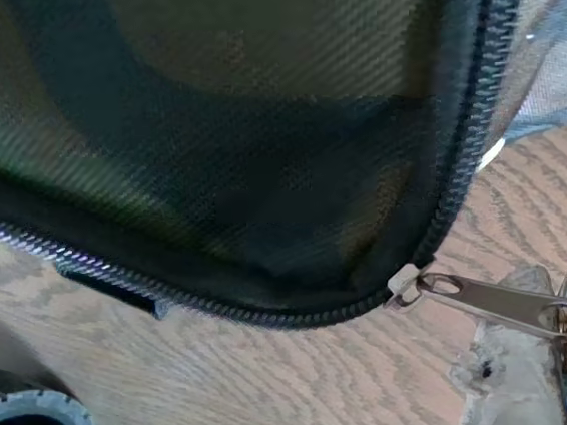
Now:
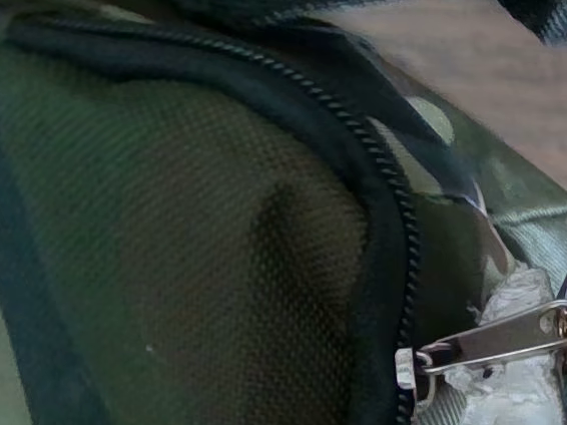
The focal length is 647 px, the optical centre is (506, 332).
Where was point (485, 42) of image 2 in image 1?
out of view
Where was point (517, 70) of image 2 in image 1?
out of view
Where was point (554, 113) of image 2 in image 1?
out of view
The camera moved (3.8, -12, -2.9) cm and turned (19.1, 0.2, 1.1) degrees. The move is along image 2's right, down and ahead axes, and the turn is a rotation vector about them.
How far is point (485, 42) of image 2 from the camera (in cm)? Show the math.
Same point in image 1: out of view, so can't triangulate
Depth ≈ 25.9 cm
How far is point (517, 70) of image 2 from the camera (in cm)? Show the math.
Same point in image 1: out of view, so can't triangulate
Depth ≈ 25.5 cm
